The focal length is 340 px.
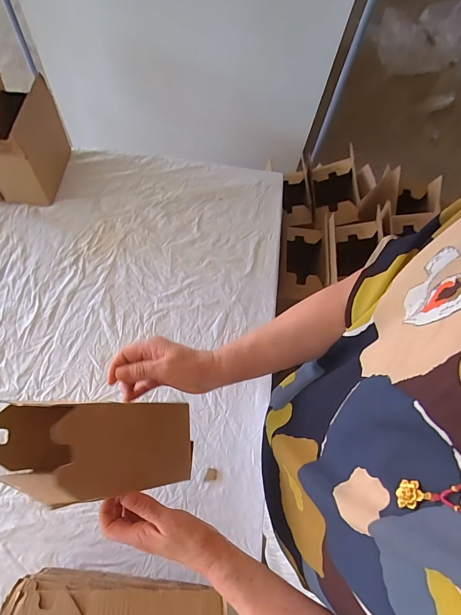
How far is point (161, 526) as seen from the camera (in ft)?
1.009

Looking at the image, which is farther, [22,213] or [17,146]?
[22,213]

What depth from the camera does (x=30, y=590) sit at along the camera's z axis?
14.89 inches

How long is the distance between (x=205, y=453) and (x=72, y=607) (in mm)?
309

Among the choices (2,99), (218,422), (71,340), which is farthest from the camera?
(2,99)

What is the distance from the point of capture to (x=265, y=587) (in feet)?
0.941

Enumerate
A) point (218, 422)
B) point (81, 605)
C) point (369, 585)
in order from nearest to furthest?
point (369, 585)
point (81, 605)
point (218, 422)

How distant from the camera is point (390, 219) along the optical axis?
0.927 meters

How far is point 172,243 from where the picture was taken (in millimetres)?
853

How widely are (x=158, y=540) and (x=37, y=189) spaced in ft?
2.744

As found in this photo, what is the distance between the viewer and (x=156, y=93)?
1.127 m

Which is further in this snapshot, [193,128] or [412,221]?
[193,128]

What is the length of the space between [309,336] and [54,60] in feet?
3.865

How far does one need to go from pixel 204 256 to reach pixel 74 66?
72.2 centimetres

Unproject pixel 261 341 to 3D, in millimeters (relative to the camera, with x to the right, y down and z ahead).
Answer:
(33, 46, 402)

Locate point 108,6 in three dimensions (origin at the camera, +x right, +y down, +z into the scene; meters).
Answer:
(-0.291, -0.662, 0.911)

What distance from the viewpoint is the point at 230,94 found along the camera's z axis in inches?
44.49

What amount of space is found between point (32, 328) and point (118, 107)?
0.808 meters

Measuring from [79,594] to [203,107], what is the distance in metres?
1.249

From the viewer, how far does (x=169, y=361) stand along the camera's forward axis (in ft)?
1.254

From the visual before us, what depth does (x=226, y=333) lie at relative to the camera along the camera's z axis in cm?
75.6

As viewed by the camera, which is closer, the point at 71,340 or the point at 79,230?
the point at 71,340

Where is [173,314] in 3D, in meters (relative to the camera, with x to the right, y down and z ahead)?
(-0.132, 0.028, 0.764)
